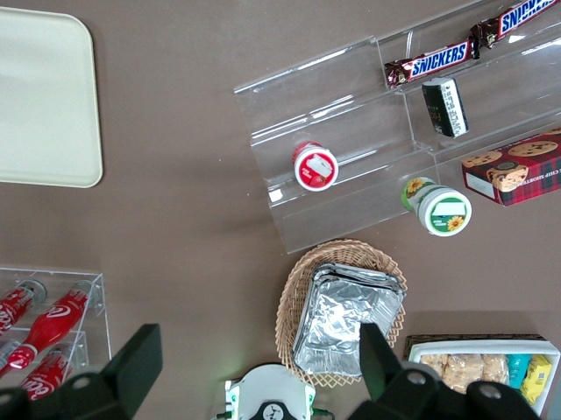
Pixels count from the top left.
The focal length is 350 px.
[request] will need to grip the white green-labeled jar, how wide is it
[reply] 4.9 centimetres
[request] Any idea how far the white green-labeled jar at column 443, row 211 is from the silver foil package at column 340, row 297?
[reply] 25.2 centimetres
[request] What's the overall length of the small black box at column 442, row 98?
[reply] 7.6 centimetres
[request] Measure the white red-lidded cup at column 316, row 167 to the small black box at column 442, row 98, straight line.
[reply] 17.4 centimetres
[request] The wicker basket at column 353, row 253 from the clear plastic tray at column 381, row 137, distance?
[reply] 20.6 centimetres
